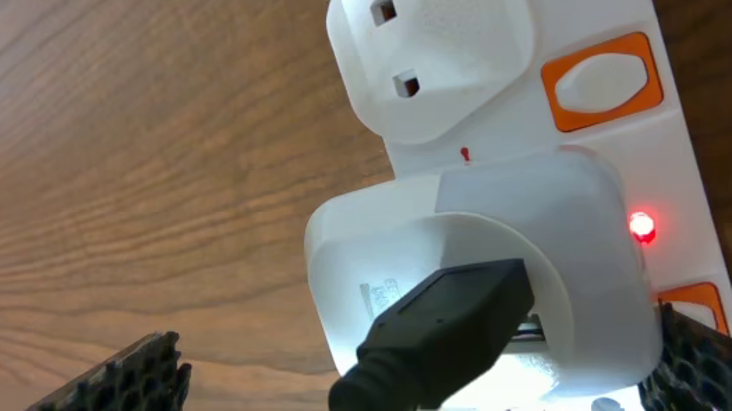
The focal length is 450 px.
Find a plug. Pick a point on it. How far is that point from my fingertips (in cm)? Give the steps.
Where the fingertips would meet: at (385, 359), depth ≈ 9.5 cm
Plug: at (432, 36), depth ≈ 10.2 cm
Ahead = object depth - fingertip depth = 10.2 - 9.5 = 0.7 cm
Right of the fingertips ≈ 1.1 cm
Down from the fingertips ≈ -7.0 cm
Total distance = √(ahead² + right² + down²) = √(0.7² + 1.1² + (-7.0)²) = 7.1 cm
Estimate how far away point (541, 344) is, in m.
0.074
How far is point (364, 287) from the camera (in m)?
0.089
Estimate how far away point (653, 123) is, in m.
0.091
